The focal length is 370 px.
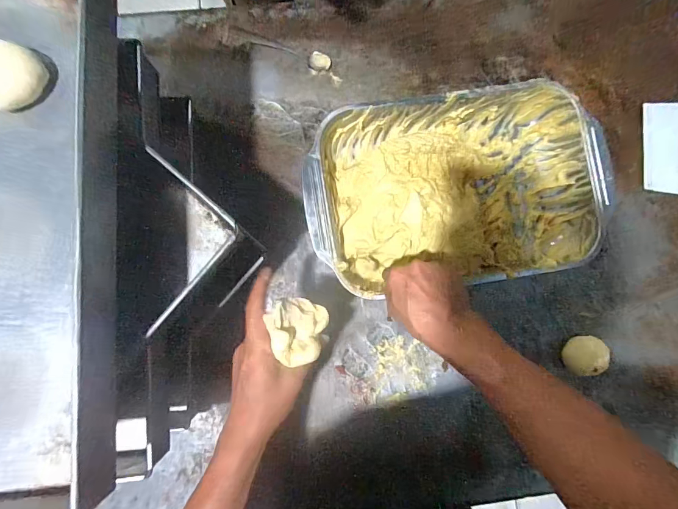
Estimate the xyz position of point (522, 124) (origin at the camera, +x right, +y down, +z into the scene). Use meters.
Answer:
(0.294, -0.208, 0.590)

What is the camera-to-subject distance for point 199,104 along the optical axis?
542mm

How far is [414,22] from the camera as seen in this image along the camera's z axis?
0.58 meters

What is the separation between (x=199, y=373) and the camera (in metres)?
0.50

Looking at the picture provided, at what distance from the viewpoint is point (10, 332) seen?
302 millimetres

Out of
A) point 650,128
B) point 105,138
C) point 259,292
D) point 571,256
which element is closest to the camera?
point 105,138

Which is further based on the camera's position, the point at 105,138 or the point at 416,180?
the point at 416,180

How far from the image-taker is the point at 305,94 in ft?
1.88

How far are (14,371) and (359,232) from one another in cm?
40.6

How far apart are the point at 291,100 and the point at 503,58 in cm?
34.2

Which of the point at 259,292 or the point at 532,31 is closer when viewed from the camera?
the point at 259,292

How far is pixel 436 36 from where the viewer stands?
0.58 metres

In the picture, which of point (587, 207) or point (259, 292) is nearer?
point (259, 292)

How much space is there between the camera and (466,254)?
536 millimetres

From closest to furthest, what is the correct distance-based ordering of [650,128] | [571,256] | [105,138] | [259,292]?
[105,138] → [259,292] → [571,256] → [650,128]

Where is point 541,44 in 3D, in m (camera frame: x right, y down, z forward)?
(0.315, -0.326, 0.574)

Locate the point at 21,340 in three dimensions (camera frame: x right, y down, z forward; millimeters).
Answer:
(-261, 71, 303)

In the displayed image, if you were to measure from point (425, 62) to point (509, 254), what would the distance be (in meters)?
0.33

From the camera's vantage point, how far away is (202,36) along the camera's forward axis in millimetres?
567

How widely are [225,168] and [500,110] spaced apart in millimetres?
426

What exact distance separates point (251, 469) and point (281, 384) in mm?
83

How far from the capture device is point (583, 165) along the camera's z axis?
53.8cm

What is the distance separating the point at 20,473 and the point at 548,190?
0.70 meters
